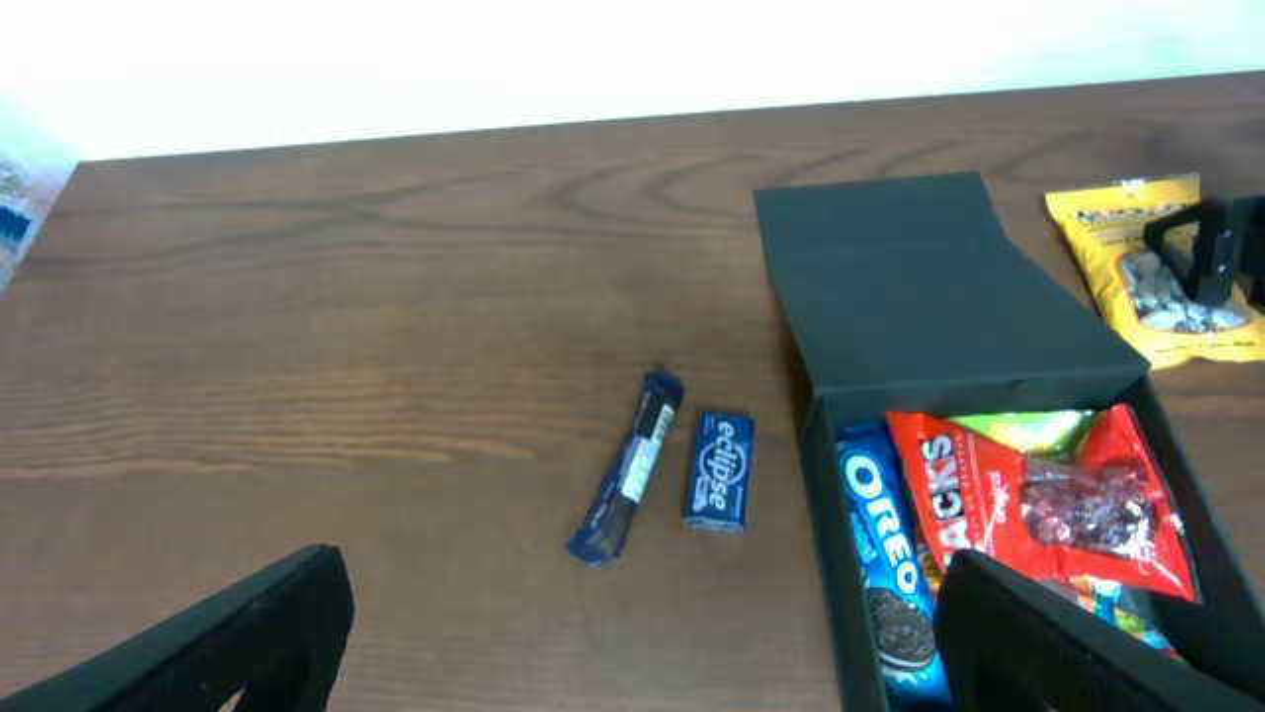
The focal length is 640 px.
Let's figure out how wide the blue Eclipse gum box is. Answer in centimeters.
Answer:
4
Between the blue Eclipse gum box and the blue Oreo packet at column 898, row 594, which is at greater depth?
Answer:
blue Eclipse gum box
Determine the distance from the blue Oreo packet at column 898, row 594 to the blue Eclipse gum box at column 726, row 428. Answer in centimeters.
Answer:
15
What's the overall length of the blue Eclipse gum box, in centimeters?
Answer:
8
